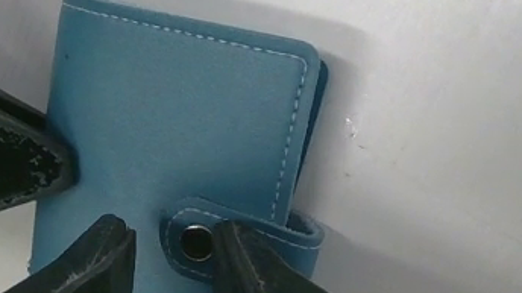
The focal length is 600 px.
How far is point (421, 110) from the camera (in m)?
0.14
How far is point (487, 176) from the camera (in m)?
0.14
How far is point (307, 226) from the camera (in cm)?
15.3
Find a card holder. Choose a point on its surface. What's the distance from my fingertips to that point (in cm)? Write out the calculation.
Where the fingertips would meet: at (173, 234), depth ≈ 14.9 cm
Card holder: at (187, 116), depth ≈ 14.9 cm
Ahead = object depth - fingertip depth = 14.9 - 14.9 = 0.0 cm
Right of the fingertips ≈ 0.3 cm
Down from the fingertips ≈ -3.0 cm
Distance = sqrt(ahead^2 + right^2 + down^2) = sqrt(0.0^2 + 0.3^2 + (-3.0)^2) = 3.0 cm
